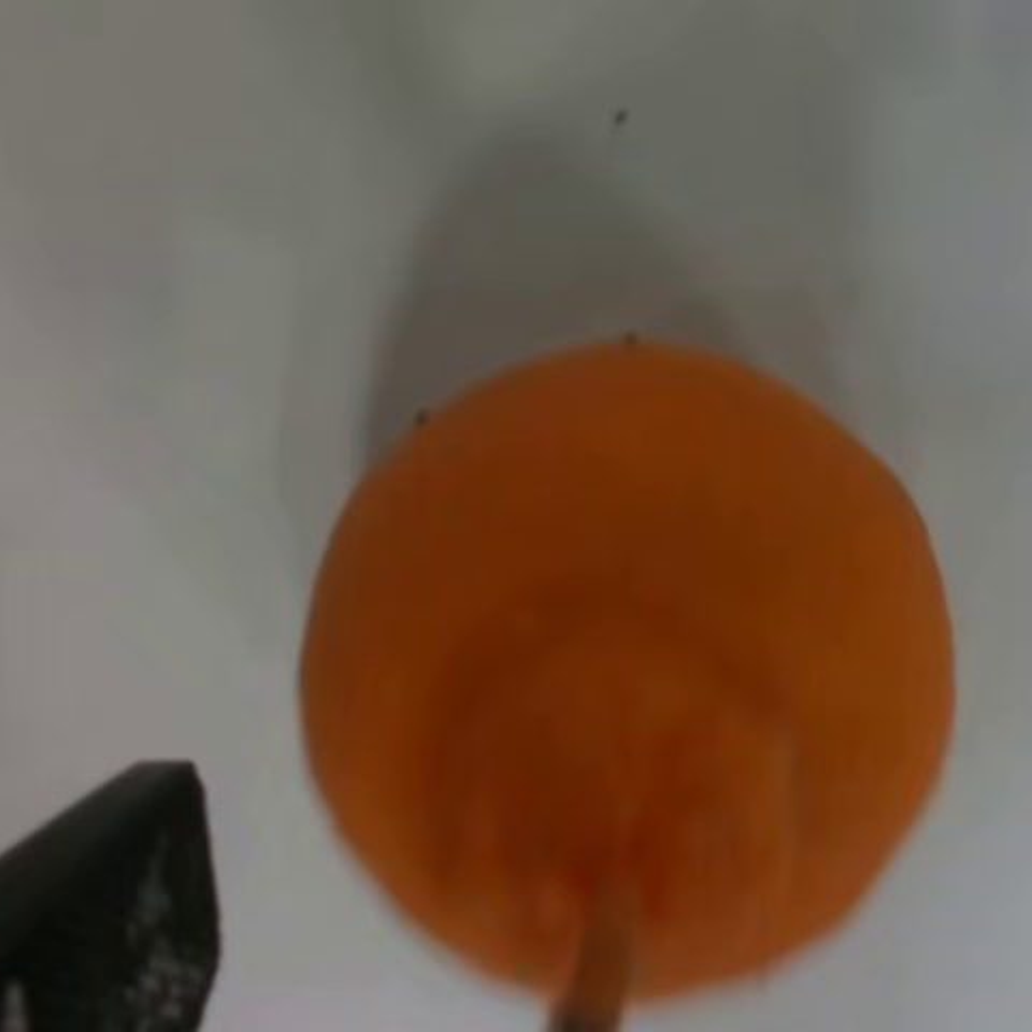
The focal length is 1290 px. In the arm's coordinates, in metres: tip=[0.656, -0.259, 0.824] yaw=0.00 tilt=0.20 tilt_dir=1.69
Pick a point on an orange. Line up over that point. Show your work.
Orange: pixel (626, 671)
Going straight down, the gripper lands at: (697, 786)
Offset right in the picture ≈ -0.007 m
Offset up in the picture ≈ 0.011 m
Picture right, in the arm's axes = (cos(yaw), sin(yaw)) = (cos(0.00), sin(0.00)) = (1.000, 0.000)
Picture up, in the arm's axes = (-sin(yaw), cos(yaw)) = (0.000, 1.000)
Move = offset right * picture right + offset up * picture up = -0.007 * (1.000, 0.000) + 0.011 * (0.000, 1.000) = (-0.007, 0.011) m
Target = tip + move = (0.656, -0.259) + (-0.007, 0.011) = (0.649, -0.248) m
Distance to move = sqrt((-0.007)^2 + 0.011^2) = 0.013 m
Already lined up (within 0.02 m)? 0.013 < 0.02, so yes
